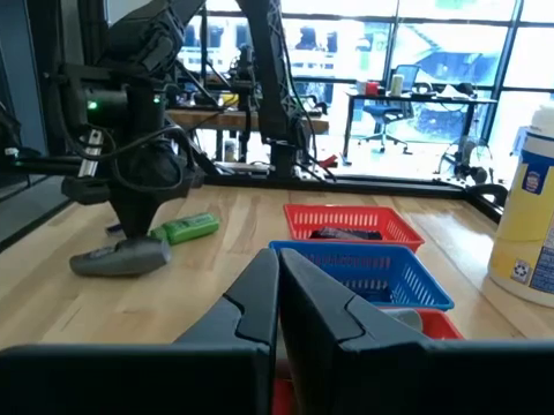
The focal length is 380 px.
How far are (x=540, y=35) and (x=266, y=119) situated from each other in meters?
4.093

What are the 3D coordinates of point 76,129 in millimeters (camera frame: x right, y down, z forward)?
(-204, -79, 367)

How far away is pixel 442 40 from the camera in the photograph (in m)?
3.687

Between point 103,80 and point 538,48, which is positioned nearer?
point 103,80

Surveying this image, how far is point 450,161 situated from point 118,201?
11.713ft

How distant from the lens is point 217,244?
0.517m

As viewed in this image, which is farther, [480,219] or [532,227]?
[480,219]

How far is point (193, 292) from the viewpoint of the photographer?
1.332 feet

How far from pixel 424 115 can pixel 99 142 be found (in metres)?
3.887

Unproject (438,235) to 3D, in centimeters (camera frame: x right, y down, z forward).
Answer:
(24.8, 4.4, 60.2)

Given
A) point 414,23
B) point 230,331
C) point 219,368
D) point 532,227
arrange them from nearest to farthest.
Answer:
point 219,368 < point 230,331 < point 532,227 < point 414,23

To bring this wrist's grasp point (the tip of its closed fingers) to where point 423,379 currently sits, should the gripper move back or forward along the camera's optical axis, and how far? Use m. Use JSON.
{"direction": "back", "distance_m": 0.071}

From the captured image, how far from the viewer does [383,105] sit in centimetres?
381.9

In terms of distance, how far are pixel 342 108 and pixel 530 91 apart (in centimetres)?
178.5

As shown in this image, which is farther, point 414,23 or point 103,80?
point 414,23

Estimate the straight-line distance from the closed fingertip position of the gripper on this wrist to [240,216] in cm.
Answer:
51.2

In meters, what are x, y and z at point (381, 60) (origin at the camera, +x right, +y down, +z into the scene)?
(1.005, -1.429, 3.724)

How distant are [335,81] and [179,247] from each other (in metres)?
3.602

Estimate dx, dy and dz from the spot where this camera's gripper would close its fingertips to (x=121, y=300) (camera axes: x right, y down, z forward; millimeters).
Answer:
(-164, 79, 271)

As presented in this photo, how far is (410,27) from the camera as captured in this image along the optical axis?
3.650 metres

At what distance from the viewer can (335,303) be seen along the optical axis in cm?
7.3

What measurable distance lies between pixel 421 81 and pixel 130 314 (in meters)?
3.992

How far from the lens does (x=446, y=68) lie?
3.752 m

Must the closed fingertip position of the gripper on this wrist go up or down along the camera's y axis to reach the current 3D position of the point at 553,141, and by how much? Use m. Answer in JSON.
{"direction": "up", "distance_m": 0.085}

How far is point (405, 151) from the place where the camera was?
395.4cm

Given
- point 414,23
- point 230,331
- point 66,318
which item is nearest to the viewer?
point 230,331

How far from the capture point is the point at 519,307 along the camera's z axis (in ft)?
1.416
